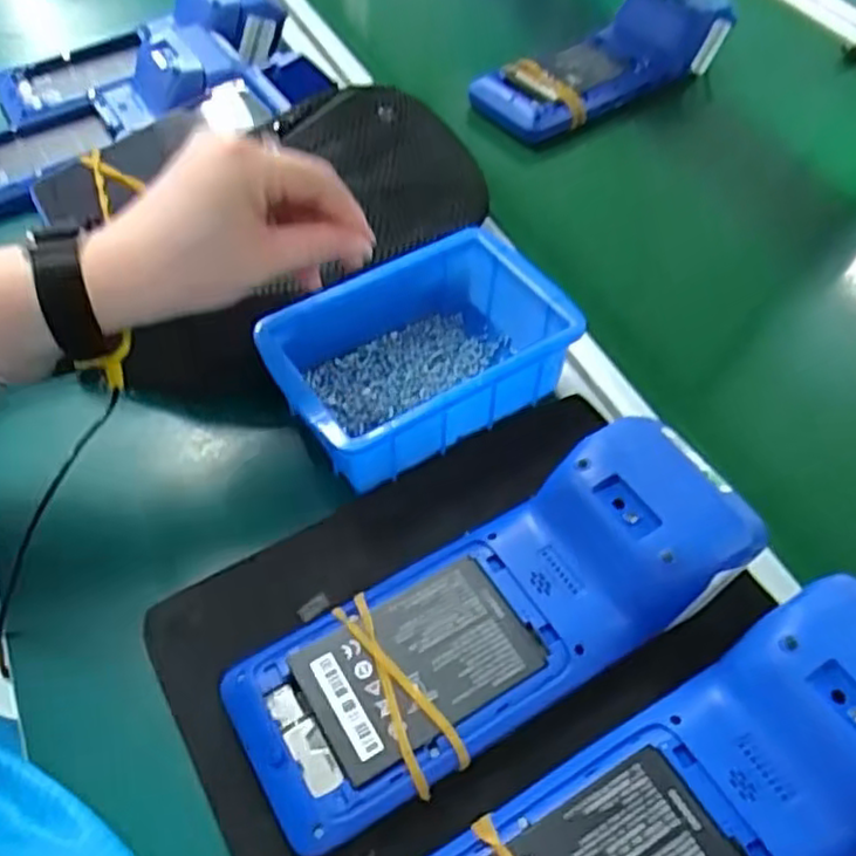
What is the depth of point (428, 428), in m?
0.398
